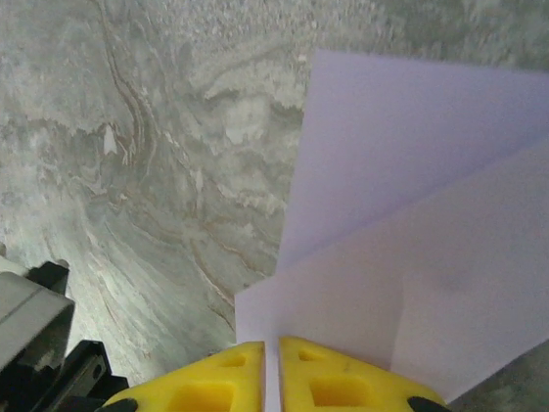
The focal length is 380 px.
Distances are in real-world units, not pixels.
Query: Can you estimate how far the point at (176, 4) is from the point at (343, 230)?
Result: 124 millimetres.
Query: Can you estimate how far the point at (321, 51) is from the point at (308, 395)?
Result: 86 millimetres.
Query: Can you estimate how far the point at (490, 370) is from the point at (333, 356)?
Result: 32 millimetres.
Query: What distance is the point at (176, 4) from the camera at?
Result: 160 millimetres.
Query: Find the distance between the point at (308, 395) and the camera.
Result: 65 millimetres.
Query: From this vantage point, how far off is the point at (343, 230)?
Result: 102 millimetres.
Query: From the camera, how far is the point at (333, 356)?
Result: 78 millimetres.
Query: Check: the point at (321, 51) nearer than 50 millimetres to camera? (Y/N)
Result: N.
